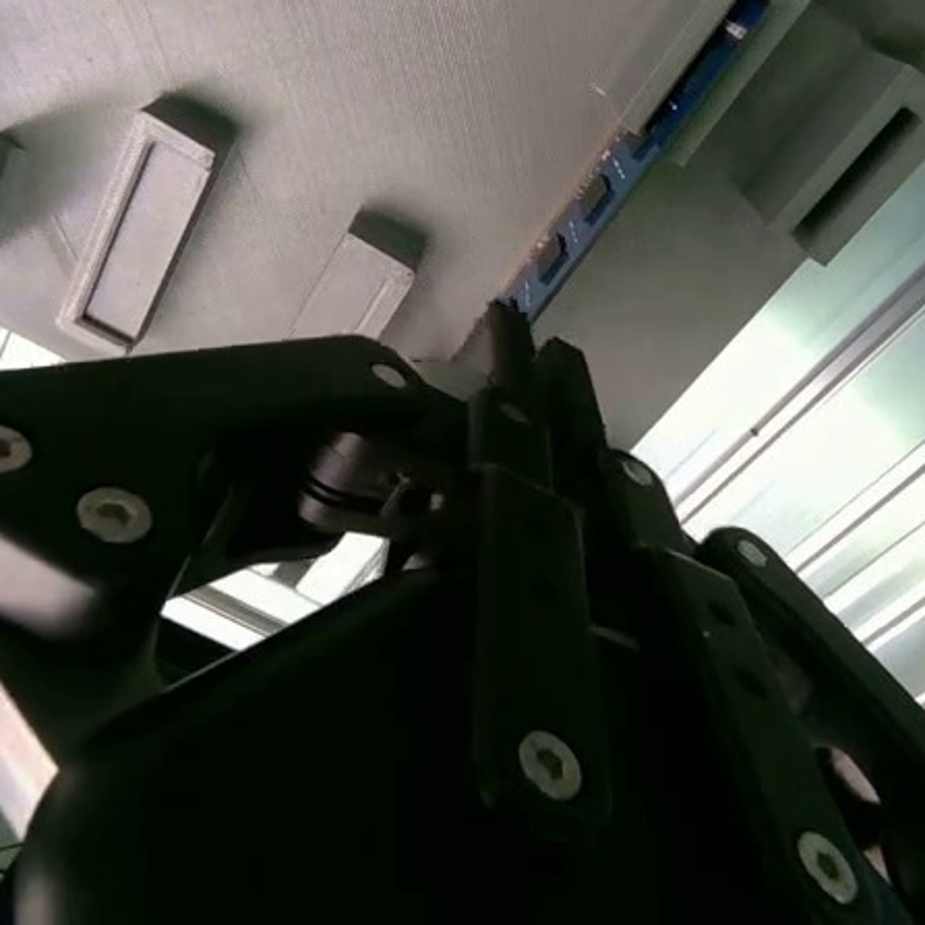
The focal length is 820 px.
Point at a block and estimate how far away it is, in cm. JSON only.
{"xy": [176, 147], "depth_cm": 16.4}
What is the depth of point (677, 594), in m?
0.093
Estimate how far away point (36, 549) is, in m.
0.066
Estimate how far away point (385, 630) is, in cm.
7.9
